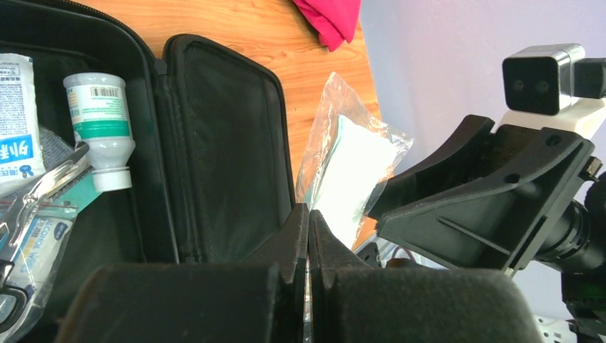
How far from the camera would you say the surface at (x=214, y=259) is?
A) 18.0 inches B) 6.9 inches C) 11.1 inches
C)
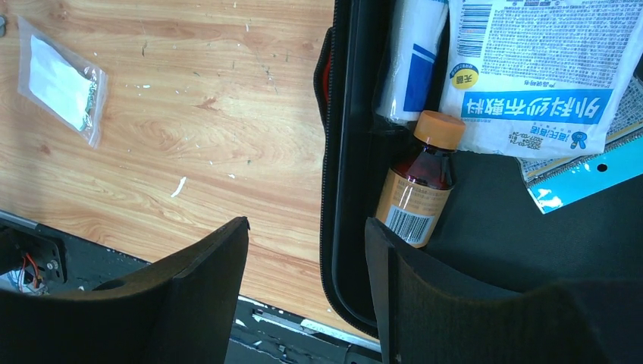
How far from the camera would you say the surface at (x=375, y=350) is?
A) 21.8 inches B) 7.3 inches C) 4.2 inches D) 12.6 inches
D)
